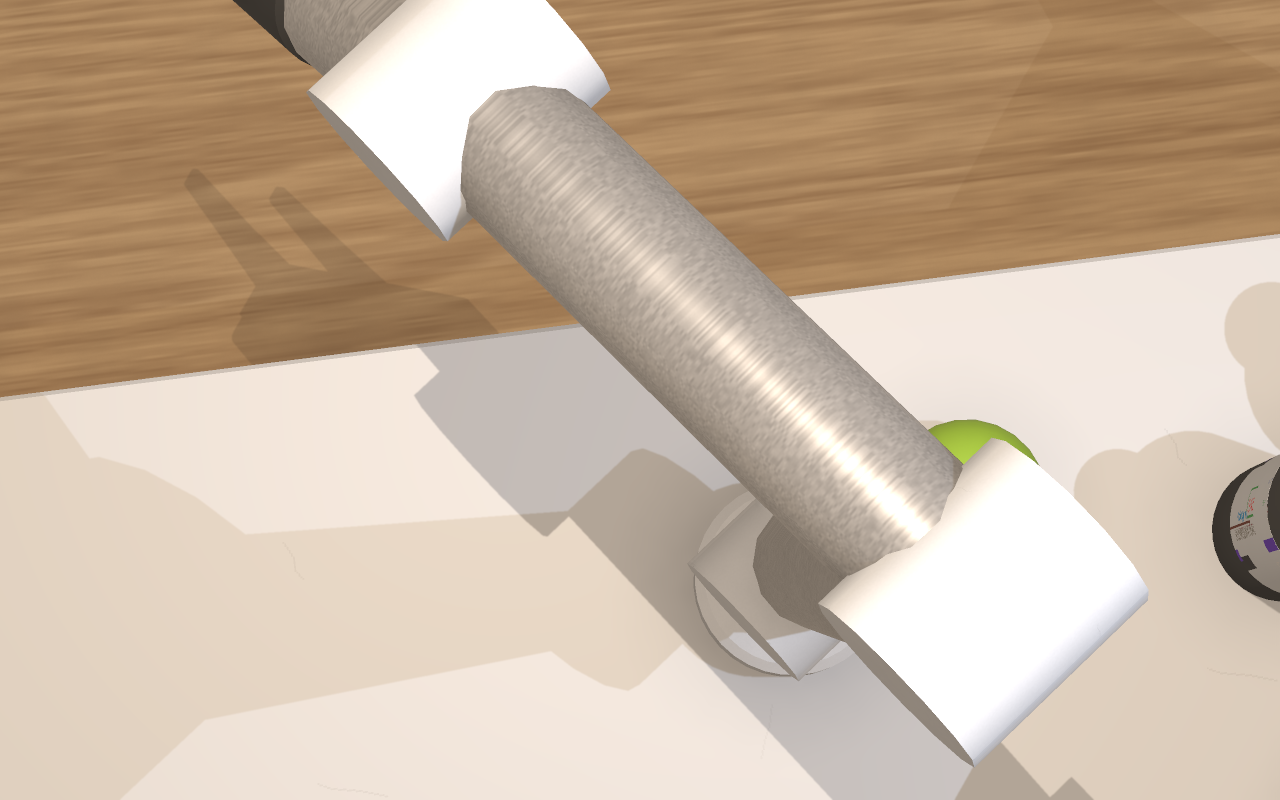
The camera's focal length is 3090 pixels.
From the viewpoint of this photo, point column 735, row 631 is 1.28 meters away.
From where the picture was taken, point column 385, row 49 is about 0.90 meters away.
Measured from the camera, point column 1269, row 522 is 1.20 meters away.
Point column 1209, row 19 has a depth from the camera of 2.12 meters.
Between point column 938, row 3 and point column 597, row 297, the one lying at greater depth is point column 938, row 3.
The depth of point column 623, row 319 is 0.87 meters.
